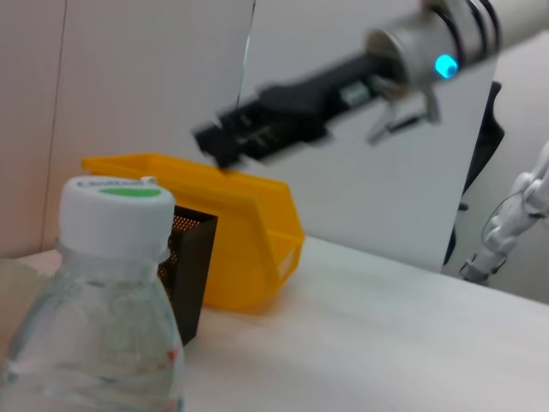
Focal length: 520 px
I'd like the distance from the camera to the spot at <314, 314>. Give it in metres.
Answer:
Close to 0.556 m.
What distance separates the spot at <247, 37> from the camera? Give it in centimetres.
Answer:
Looks like 88.8 cm.
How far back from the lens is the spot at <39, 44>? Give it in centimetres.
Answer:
52.8 cm.
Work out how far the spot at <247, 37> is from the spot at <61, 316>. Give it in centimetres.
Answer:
Close to 80.9 cm.
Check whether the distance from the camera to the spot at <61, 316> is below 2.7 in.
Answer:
No.
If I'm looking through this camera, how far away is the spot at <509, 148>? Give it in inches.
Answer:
The depth is 90.0 in.
